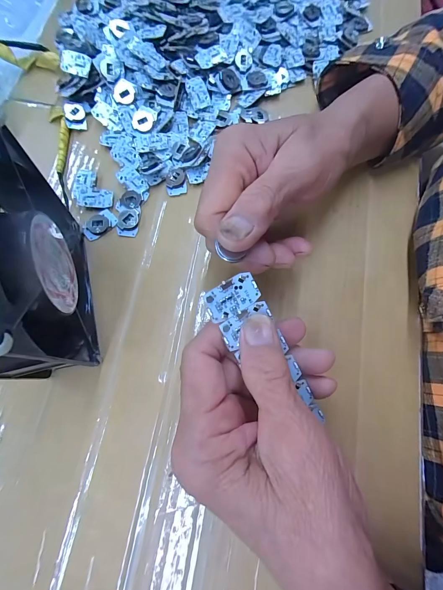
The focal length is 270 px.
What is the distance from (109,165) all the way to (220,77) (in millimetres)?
135

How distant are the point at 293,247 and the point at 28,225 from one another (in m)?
0.154

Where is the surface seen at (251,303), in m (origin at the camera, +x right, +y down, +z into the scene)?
(0.016, 0.005, 0.149)

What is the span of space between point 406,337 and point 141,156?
27.7 cm

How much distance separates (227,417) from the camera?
0.123 meters

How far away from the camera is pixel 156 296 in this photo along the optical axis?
227 mm

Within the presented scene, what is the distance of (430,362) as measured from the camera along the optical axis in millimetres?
213

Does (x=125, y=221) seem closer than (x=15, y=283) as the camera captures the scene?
No

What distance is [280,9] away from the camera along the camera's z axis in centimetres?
29.6

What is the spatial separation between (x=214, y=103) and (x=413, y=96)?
16.6 centimetres

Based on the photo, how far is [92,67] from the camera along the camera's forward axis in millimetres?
258

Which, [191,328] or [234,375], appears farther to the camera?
[191,328]

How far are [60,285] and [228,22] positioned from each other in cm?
31.1

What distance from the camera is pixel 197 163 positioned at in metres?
0.243

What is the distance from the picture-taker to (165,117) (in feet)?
0.852

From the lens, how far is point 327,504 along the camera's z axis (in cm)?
10.0

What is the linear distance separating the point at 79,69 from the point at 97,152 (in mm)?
79

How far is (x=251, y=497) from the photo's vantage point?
0.104 m

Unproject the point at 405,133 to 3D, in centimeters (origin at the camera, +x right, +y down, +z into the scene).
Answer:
(14.2, -12.4, 21.2)

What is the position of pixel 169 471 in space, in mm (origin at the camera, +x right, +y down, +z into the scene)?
(-36, 123, 191)

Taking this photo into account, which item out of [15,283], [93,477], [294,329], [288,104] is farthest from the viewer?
[288,104]

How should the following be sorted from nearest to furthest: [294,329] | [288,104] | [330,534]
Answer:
[330,534]
[294,329]
[288,104]

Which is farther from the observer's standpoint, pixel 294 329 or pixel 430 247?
pixel 430 247
